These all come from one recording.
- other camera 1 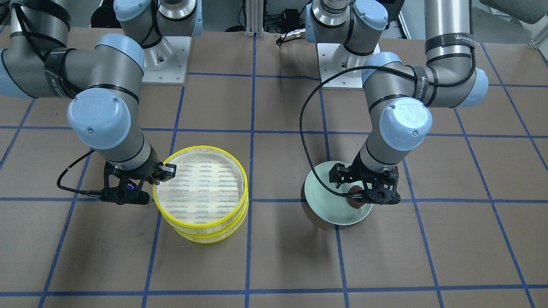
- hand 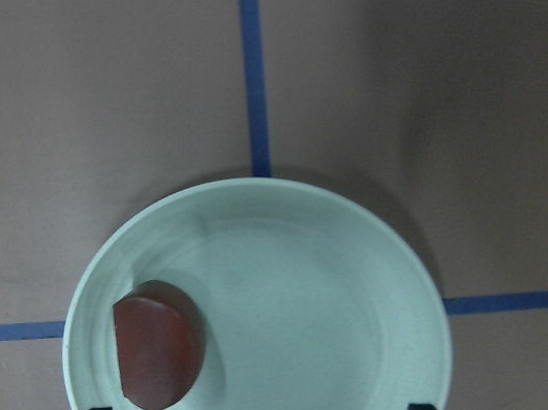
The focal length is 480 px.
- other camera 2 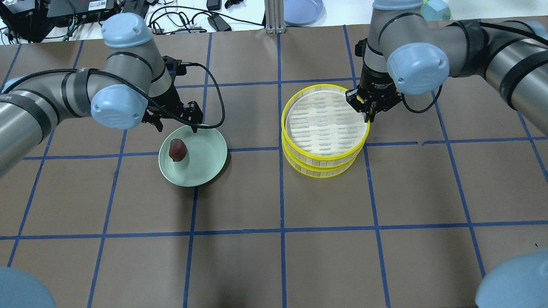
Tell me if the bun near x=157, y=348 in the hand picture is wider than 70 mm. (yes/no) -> no
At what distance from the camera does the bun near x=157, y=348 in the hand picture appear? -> approximately 224 mm
